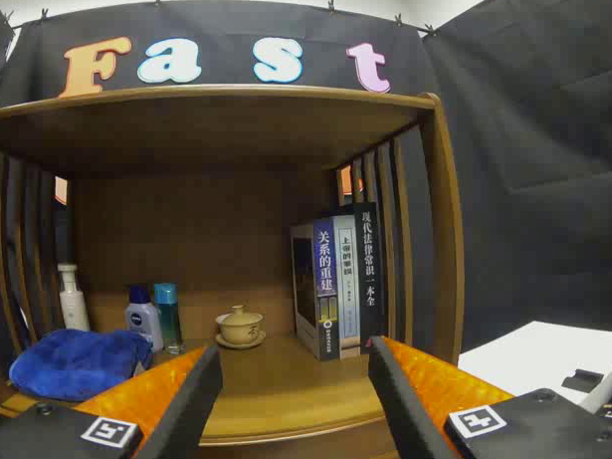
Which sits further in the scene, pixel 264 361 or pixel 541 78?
pixel 541 78

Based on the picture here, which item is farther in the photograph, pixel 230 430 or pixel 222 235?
pixel 222 235

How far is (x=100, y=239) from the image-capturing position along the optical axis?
1.851 ft

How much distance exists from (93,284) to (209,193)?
1.086 feet

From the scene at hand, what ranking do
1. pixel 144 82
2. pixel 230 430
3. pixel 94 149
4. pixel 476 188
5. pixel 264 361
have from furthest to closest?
pixel 476 188 → pixel 144 82 → pixel 264 361 → pixel 94 149 → pixel 230 430

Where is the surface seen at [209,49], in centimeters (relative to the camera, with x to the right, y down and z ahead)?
(-34.2, -74.2, 96.6)

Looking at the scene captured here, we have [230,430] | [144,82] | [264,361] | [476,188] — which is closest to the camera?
[230,430]

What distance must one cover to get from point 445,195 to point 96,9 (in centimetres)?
149.3

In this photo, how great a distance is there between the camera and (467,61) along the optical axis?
121.7 cm

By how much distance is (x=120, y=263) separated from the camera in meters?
0.576

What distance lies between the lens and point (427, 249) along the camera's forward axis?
3.711 ft

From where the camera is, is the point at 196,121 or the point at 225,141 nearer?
the point at 196,121

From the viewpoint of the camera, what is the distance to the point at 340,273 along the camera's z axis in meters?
0.486

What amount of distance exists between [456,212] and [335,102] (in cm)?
19.4

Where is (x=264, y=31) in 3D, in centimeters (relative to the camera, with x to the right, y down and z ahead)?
(-15.3, -87.6, 103.2)

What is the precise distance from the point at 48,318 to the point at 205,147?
41.8 centimetres

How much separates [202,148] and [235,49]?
31.94 inches

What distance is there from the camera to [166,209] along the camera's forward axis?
23.84 inches

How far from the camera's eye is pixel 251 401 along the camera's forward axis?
0.357 m

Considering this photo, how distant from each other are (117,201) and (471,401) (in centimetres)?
67.0

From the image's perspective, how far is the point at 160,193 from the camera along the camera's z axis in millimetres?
603

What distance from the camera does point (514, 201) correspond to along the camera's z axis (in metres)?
1.066

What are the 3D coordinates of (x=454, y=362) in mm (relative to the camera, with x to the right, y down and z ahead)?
(177, 183, 329)
